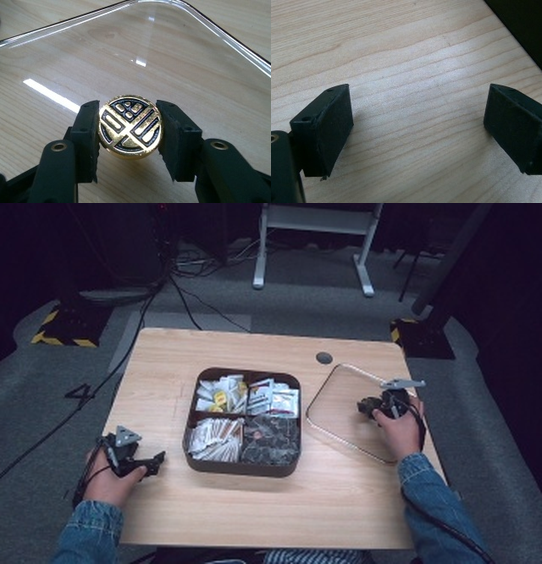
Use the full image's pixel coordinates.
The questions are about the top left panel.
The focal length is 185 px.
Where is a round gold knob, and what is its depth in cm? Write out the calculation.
Pixel: (129, 127)
Endpoints: (129, 158), (132, 95)
Size in pixels = √((132 − 129)² + (158 − 95)²) = 63 px
Actual size ≈ 3.1 cm
Distance from the camera = focal length × actual size ÷ size in pixels = 185 × 3.1 ÷ 63 = 9.1 cm
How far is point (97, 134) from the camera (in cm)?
8.4
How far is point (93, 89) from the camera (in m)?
0.153
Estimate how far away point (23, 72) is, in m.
0.165
